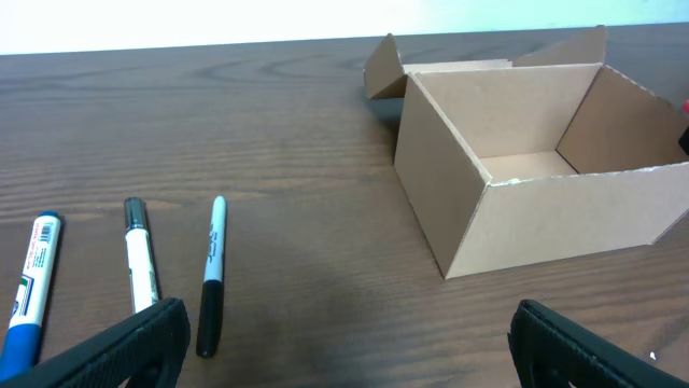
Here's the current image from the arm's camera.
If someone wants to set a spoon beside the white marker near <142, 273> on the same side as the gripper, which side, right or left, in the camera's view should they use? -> right
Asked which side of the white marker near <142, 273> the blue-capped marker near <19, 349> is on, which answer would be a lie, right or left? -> right
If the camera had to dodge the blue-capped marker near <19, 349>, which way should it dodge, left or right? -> right
